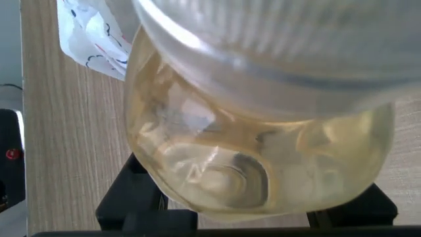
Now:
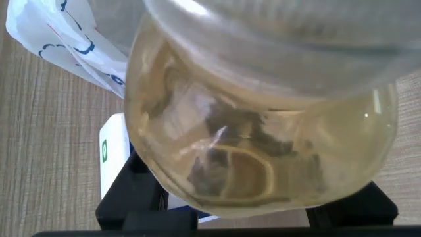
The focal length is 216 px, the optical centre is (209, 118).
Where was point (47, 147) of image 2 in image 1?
[102, 135]
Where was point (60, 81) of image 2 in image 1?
[102, 83]
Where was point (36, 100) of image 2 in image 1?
[88, 100]
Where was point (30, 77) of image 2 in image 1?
[81, 83]
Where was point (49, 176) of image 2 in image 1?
[107, 155]
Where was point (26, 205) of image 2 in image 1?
[96, 176]
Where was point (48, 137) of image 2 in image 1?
[101, 128]
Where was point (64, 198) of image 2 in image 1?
[120, 170]
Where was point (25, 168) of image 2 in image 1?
[91, 151]
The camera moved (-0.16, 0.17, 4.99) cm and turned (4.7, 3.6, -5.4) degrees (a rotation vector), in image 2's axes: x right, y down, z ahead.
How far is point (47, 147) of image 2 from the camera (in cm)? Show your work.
Same point in image 1: (102, 135)
Lens distortion: small
With the camera's turn undone = (102, 135) rotated by (-4.7, -3.6, 5.4) degrees = (82, 143)
Parallax in x = 82 - 47 = 35 px
Pixels from centre = 82 - 209 = -127 px
Depth = (focal length * move right - pixels from centre * move ahead) / parallax = (216 * (-0.16) - (-127) * 4.99) / 35 = (-34.56 - (-633.73)) / 35 = 599.17 / 35 = 17.1 cm
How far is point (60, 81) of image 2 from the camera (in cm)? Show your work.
Same point in image 1: (102, 83)
Lens distortion: small
With the camera's turn undone = (102, 83) rotated by (-4.7, -3.6, 5.4) degrees = (89, 89)
Parallax in x = 89 - 60 = 29 px
Pixels from centre = 89 - 209 = -120 px
Depth = (focal length * move right - pixels from centre * move ahead) / parallax = (216 * (-0.16) - (-120) * 4.99) / 29 = (-34.56 - (-598.8)) / 29 = 564.24 / 29 = 19.5 cm
